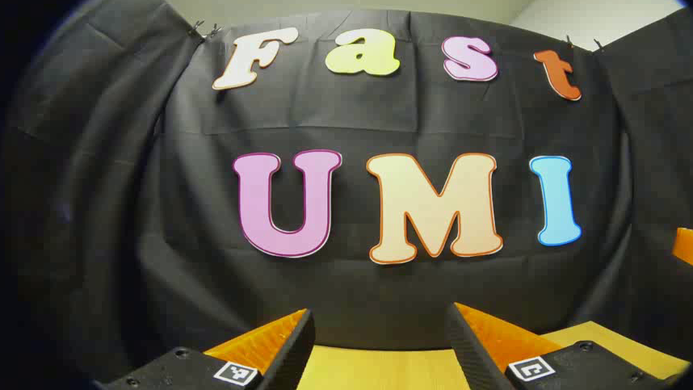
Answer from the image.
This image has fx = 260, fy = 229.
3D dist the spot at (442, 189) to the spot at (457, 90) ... 0.346 m
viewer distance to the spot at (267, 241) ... 0.633 m
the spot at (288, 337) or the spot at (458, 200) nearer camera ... the spot at (288, 337)
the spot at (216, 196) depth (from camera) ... 0.661 m
